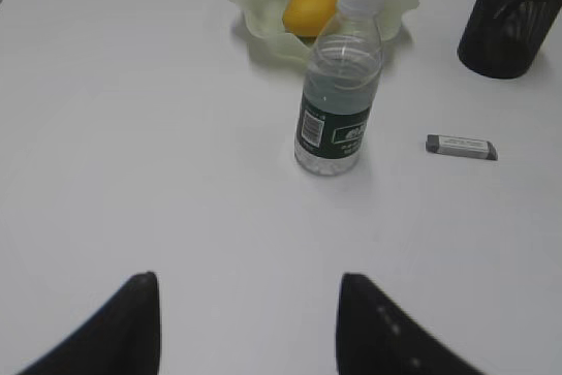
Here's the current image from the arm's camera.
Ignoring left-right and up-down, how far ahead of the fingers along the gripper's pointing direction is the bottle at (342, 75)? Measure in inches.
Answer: roughly 11.1 inches
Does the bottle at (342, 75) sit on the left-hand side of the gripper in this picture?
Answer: no
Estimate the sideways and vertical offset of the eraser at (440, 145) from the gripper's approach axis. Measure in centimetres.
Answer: 18.5 centimetres to the right, 6.9 centimetres down
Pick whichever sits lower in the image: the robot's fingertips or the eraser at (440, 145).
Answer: the robot's fingertips
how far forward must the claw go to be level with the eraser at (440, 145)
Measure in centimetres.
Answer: roughly 35.2 centimetres
